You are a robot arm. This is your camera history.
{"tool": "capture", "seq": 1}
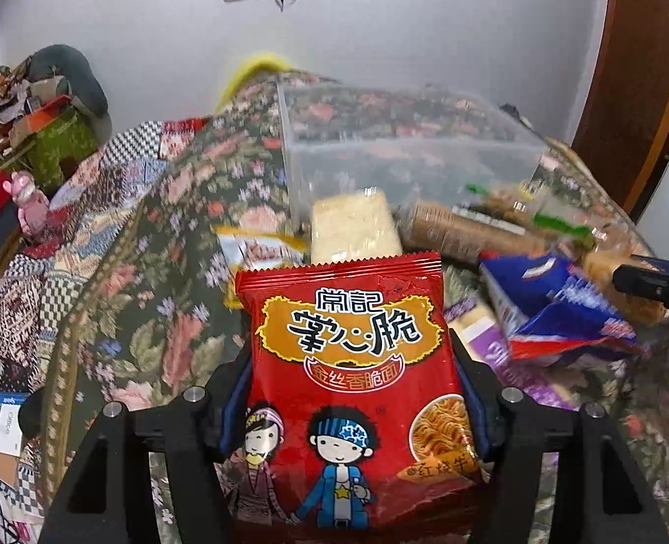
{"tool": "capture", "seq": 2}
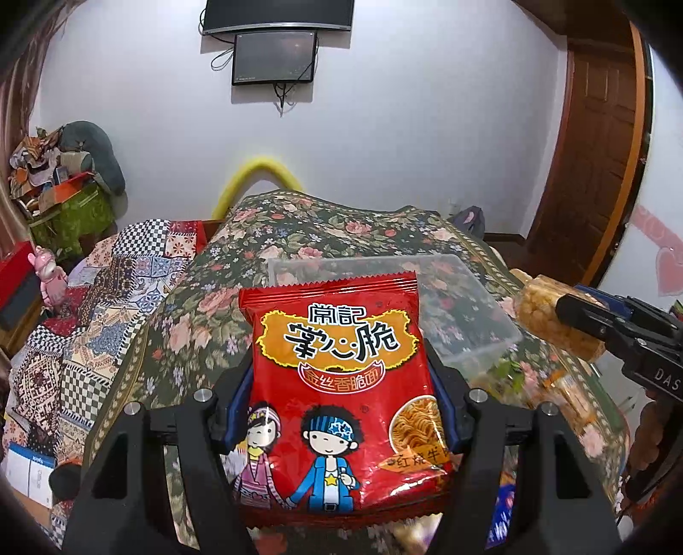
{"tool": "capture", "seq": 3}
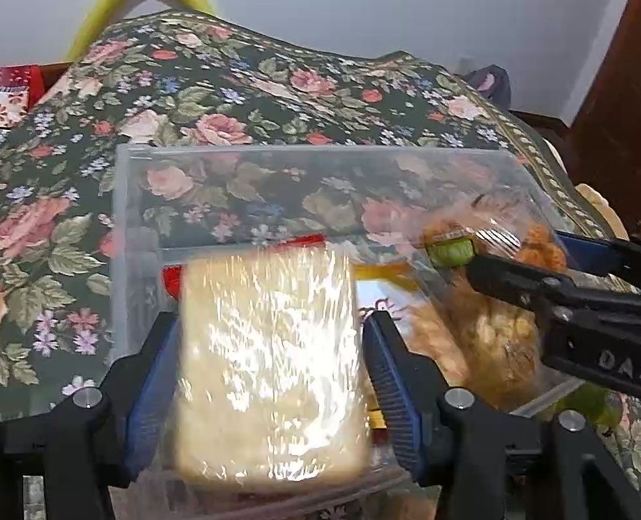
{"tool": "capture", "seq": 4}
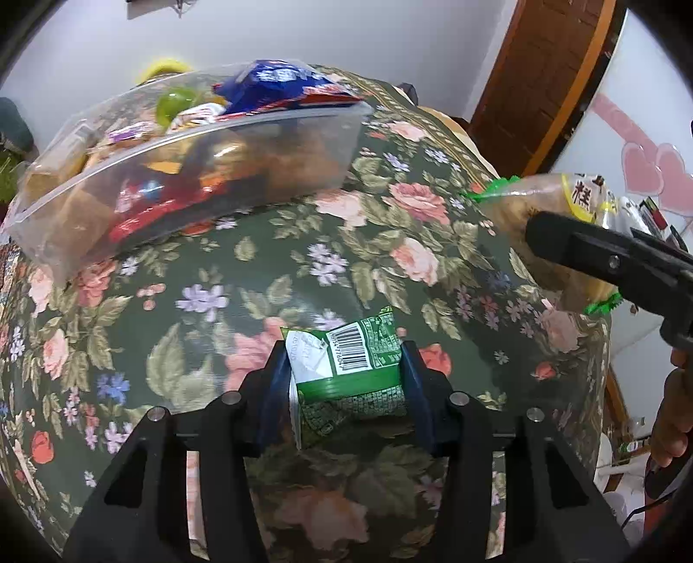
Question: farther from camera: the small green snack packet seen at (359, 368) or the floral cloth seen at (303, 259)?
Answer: the floral cloth

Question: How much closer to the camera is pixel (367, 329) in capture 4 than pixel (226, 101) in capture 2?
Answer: 35.4 inches

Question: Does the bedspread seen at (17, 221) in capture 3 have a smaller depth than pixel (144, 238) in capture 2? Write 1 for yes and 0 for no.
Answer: 1

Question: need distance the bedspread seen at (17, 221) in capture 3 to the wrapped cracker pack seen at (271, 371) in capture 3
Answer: 9.0 inches

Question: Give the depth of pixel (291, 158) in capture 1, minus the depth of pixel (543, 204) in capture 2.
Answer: -56.6 inches

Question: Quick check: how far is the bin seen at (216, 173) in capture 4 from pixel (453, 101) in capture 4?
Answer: 86.6 inches

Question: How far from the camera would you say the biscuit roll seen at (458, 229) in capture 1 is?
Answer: 7.9 inches

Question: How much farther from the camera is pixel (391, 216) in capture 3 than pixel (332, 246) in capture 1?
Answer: 3.1 inches

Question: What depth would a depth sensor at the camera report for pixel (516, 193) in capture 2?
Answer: 66.8 inches

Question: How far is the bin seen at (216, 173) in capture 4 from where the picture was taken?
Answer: 5.3 inches

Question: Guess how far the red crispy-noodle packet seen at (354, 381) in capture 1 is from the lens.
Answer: 3.4 inches

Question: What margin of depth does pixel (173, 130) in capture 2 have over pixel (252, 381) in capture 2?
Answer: 36.5 inches

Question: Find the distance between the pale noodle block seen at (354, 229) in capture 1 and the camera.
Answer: 7.8 inches

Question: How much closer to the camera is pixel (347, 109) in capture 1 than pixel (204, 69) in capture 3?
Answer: 2.3 inches

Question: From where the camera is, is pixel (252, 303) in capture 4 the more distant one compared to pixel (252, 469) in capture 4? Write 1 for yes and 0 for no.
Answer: 1

